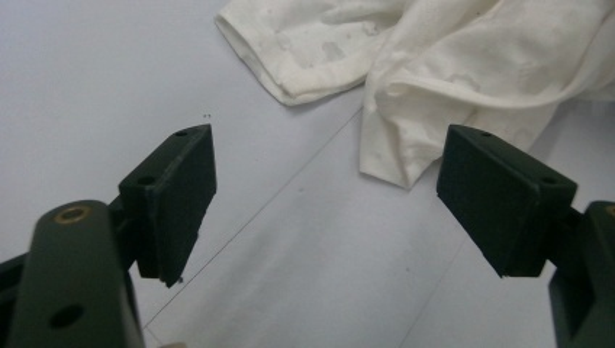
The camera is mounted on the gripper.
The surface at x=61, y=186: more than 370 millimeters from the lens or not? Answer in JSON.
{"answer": false}
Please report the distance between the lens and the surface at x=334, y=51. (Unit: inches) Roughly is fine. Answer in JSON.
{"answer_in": 8}
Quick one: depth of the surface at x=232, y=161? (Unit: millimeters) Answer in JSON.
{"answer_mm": 173}
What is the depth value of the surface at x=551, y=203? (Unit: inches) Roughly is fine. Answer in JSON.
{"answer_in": 3}
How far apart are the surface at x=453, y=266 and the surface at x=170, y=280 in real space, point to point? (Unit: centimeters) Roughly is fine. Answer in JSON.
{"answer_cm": 14}
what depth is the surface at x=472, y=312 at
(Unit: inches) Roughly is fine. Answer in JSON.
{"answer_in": 6}
